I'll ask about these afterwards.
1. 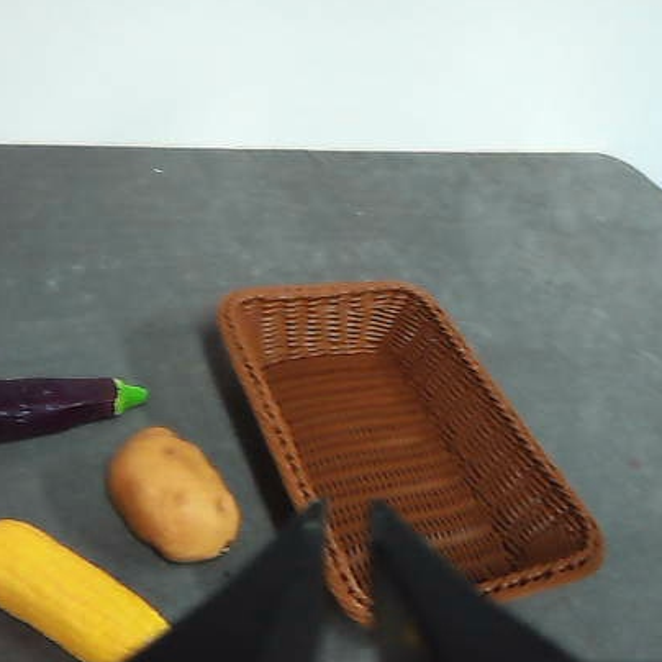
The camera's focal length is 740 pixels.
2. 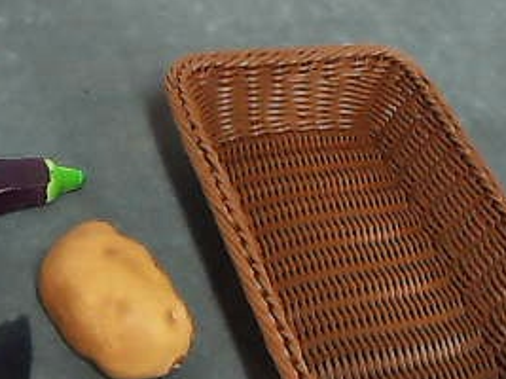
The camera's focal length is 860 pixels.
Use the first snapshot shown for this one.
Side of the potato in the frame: left.
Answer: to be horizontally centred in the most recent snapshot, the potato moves right.
